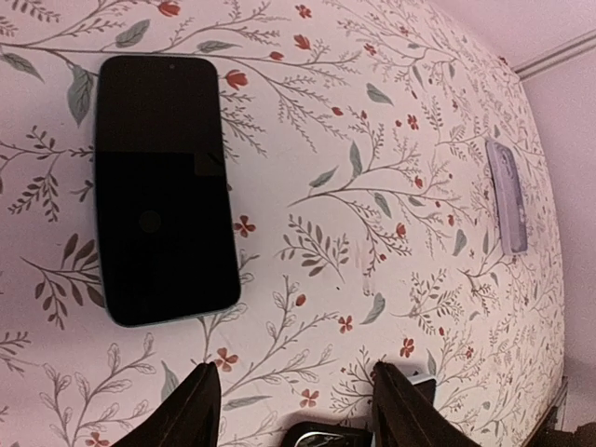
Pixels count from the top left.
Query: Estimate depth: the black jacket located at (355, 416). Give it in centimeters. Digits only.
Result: No black jacket in view
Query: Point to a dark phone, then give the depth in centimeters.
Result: (163, 185), 15.0 cm
